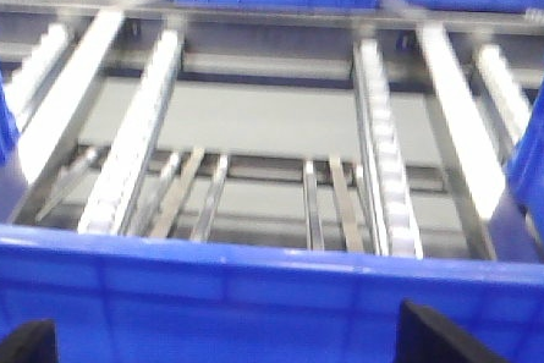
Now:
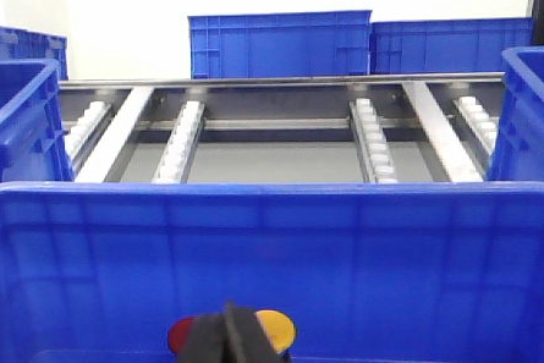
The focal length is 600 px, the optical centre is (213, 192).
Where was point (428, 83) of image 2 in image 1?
[446, 31]
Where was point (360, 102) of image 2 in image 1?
[365, 49]
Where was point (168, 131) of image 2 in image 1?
[139, 69]
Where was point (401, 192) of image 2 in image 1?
[415, 275]
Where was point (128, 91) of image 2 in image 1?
[94, 18]
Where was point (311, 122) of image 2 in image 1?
[306, 66]
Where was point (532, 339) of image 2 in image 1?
out of view
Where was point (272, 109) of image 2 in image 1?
[262, 47]
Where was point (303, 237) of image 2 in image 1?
[281, 315]
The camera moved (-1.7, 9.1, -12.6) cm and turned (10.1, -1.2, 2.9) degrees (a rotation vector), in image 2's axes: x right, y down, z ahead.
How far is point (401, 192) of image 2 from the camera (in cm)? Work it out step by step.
In image 1: (415, 275)
Lens distortion: small
Without the rotation = (415, 275) rotated by (-10.1, 1.2, -2.9) degrees = (444, 376)
Parallax in y = 376 - 192 = 184 px
Pixels from centre = 376 - 192 = 184 px
Depth = (focal length * move down - pixels from centre * move ahead) / parallax = (600 * 9.1 - 184 * (-12.6)) / 184 = (5460 - (-2318.4)) / 184 = 7778.4 / 184 = 42.3 cm
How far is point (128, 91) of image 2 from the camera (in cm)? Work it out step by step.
In image 1: (94, 18)
Lens distortion: small
Without the rotation = (94, 18) rotated by (-10.1, 1.2, -2.9) degrees = (105, 134)
Parallax in y = 134 - 91 = 43 px
Pixels from centre = 134 - 192 = -58 px
Depth = (focal length * move down - pixels from centre * move ahead) / parallax = (600 * 9.1 - (-58) * (-12.6)) / 43 = (5460 - 730.8) / 43 = 4729.2 / 43 = 110.0 cm
